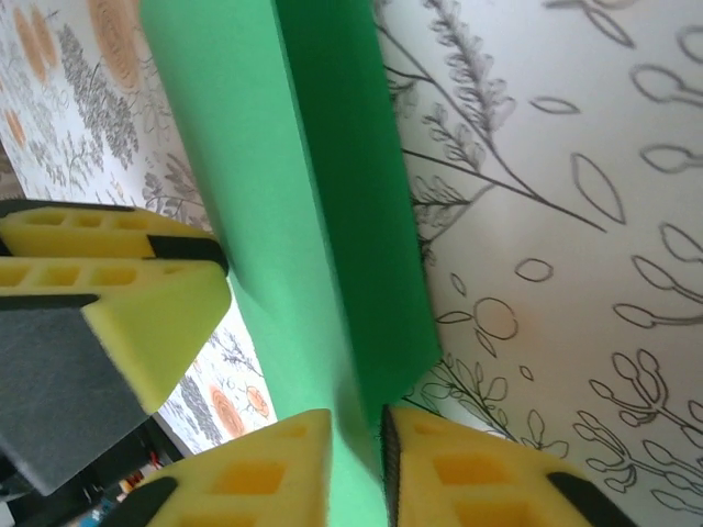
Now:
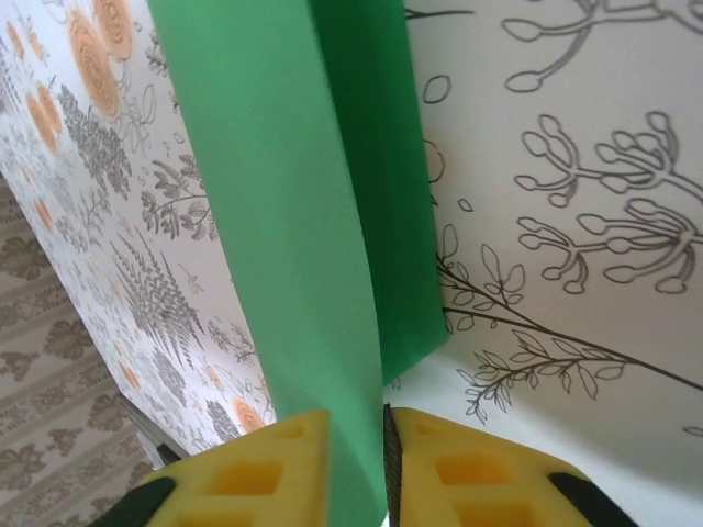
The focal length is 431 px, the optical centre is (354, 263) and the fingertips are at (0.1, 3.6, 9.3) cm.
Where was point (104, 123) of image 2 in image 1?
[114, 88]
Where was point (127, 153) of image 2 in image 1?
[138, 129]
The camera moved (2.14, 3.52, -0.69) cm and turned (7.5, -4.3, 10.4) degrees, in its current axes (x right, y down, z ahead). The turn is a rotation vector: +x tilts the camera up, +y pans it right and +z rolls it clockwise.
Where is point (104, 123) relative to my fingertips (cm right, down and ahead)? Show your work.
Match in image 1: (114, 88)
Lens distortion: small
With the camera's turn undone = (114, 88) rotated by (-7.5, 4.3, -10.4) degrees = (142, 195)
Parallax in y = 195 - 123 = 72 px
Pixels from centre = 195 - 263 = -68 px
Depth = (focal length * move down - pixels from centre * move ahead) / parallax = (431 * 3.52 - (-68) * (-0.69)) / 72 = (1517.12 - 46.92) / 72 = 1470.2 / 72 = 20.4 cm
Right of the camera ≈ -12.0 cm
Down from the camera ≈ -6.7 cm
Offset = (right, down, depth) - fingertips = (-12.0, -6.7, 20.4) - (0.1, 3.6, 9.3) = (-12.1, -10.3, 11.1) cm
Between the fingers? no
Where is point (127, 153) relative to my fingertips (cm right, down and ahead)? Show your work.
Match in image 1: (138, 129)
Lens distortion: small
With the camera's turn undone = (138, 129) rotated by (-7.5, 4.3, -10.4) degrees = (167, 227)
Parallax in y = 227 - 153 = 74 px
Pixels from centre = 227 - 263 = -36 px
Depth = (focal length * move down - pixels from centre * move ahead) / parallax = (431 * 3.52 - (-36) * (-0.69)) / 74 = (1517.12 - 24.84) / 74 = 1492.28 / 74 = 20.2 cm
Right of the camera = (x - centre x) * depth / focal length = (127 - 354) * 20.2 / 431 = -10.6 cm
Down from the camera = (y - centre y) * depth / focal length = (153 - 263) * 20.2 / 431 = -5.2 cm
Offset = (right, down, depth) - fingertips = (-10.6, -5.2, 20.2) - (0.1, 3.6, 9.3) = (-10.7, -8.8, 10.9) cm
Between the fingers? no
